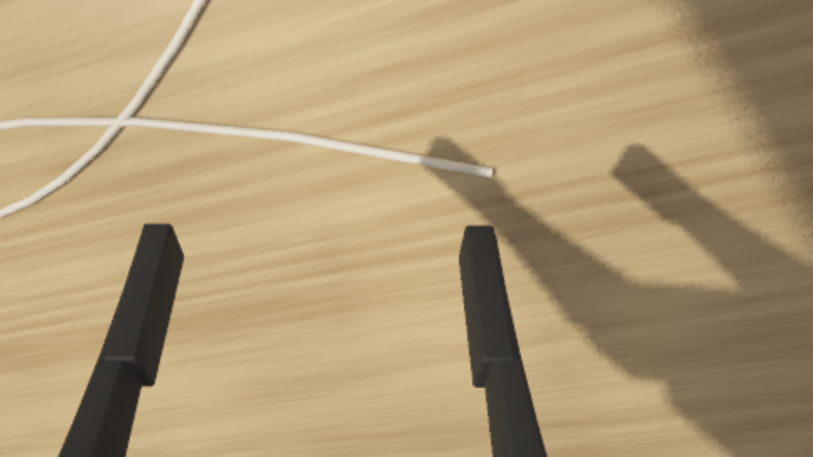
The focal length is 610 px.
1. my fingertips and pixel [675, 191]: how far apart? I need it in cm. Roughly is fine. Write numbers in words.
Fifteen centimetres.
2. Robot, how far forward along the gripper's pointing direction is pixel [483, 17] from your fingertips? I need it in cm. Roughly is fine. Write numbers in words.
Nine centimetres.
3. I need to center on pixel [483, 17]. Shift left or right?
Right.
